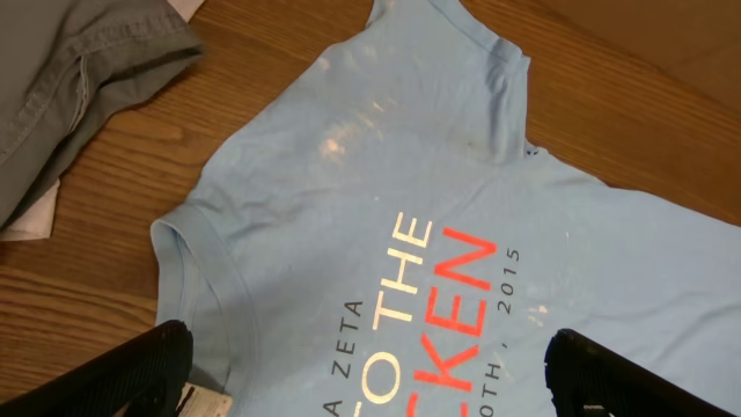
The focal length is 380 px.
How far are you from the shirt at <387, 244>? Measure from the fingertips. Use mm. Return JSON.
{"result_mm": 218}
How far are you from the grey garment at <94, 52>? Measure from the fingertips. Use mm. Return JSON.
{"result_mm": 230}
